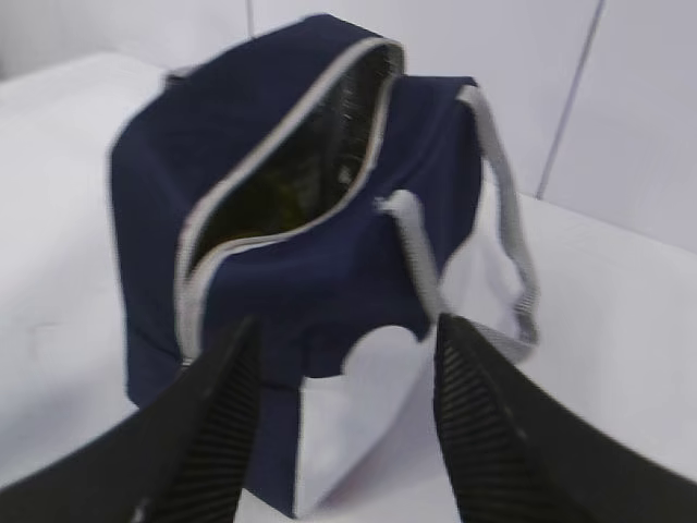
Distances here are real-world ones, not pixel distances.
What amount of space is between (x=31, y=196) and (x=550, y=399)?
611mm

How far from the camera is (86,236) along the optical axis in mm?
517

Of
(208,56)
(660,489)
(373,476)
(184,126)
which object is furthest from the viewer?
(208,56)

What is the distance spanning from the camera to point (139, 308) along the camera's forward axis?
277 millimetres

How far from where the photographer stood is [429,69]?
59.7cm

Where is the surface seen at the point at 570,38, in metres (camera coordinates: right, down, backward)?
(0.203, -0.188, -0.499)

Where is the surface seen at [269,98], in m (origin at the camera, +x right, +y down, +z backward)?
(-0.041, -0.072, -0.268)

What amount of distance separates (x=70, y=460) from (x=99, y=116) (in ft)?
2.484

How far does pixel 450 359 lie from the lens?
10.7 cm

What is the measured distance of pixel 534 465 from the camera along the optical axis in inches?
2.64

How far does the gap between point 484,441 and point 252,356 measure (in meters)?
0.047

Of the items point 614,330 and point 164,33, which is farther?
point 164,33

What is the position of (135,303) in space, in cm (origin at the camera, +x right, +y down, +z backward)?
(-11.1, 3.2, -27.7)

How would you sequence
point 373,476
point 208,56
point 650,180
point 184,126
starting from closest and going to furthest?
point 184,126 → point 373,476 → point 650,180 → point 208,56

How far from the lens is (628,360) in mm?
433

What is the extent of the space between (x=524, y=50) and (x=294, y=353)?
0.431 metres

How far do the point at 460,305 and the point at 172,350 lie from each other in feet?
0.901

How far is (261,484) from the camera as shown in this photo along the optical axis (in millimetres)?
305

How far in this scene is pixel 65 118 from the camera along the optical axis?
2.363ft

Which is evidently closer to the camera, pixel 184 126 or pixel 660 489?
pixel 660 489

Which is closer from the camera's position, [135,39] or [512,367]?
[512,367]

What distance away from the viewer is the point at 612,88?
1.646 feet

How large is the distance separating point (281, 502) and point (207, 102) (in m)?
0.225
